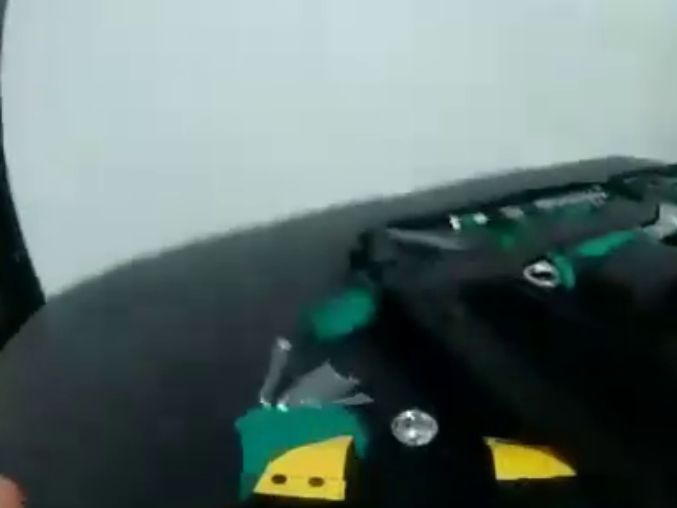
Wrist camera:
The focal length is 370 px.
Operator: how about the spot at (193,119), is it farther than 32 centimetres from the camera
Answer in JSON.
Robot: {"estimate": true}
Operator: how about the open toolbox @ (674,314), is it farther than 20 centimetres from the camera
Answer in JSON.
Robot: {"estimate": false}
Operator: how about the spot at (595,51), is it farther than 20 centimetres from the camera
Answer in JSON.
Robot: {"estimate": true}
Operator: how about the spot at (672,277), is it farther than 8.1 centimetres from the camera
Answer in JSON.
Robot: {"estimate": true}
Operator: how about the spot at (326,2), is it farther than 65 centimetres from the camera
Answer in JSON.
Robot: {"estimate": false}
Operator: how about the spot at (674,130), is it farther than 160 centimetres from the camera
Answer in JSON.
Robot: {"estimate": false}
